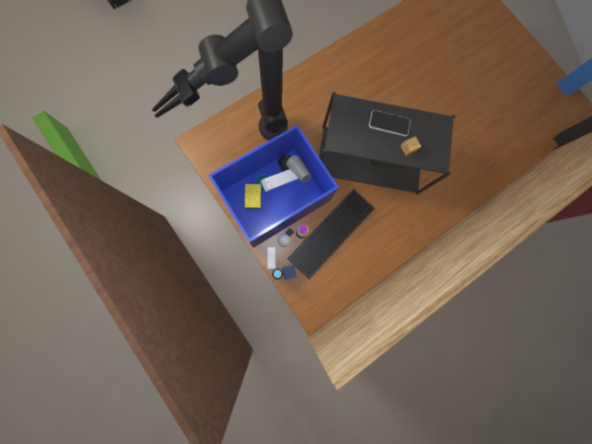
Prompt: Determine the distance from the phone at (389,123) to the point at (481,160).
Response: 0.61 m

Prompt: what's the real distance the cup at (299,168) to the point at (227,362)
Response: 0.89 m

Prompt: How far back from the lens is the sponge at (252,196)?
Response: 1.39 m

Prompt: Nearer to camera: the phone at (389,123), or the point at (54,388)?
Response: the phone at (389,123)

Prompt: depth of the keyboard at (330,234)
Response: 1.43 m

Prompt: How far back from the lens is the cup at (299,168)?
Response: 1.32 m

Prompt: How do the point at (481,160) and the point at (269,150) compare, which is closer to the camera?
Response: the point at (269,150)

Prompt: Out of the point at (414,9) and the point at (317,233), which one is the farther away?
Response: the point at (414,9)

